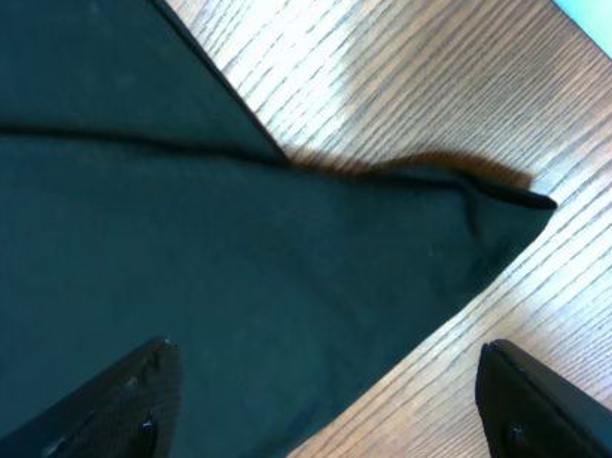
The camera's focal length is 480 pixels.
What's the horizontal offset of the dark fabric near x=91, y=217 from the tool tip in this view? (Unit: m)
Left 0.15 m

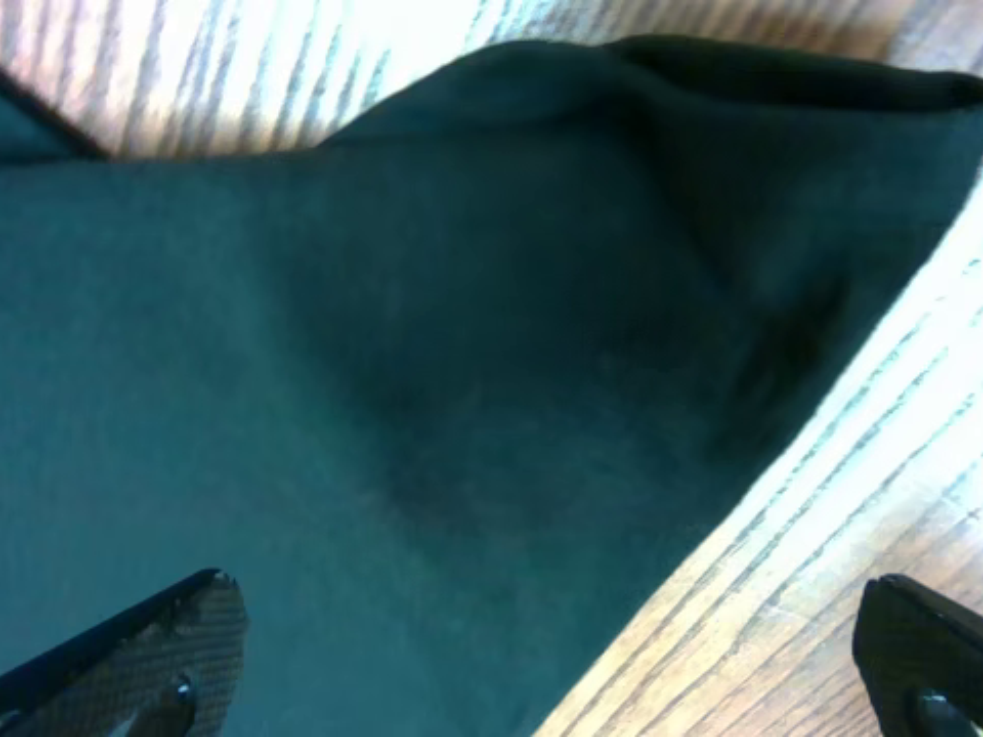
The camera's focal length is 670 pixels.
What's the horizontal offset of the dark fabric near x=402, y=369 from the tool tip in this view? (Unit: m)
Left 0.03 m

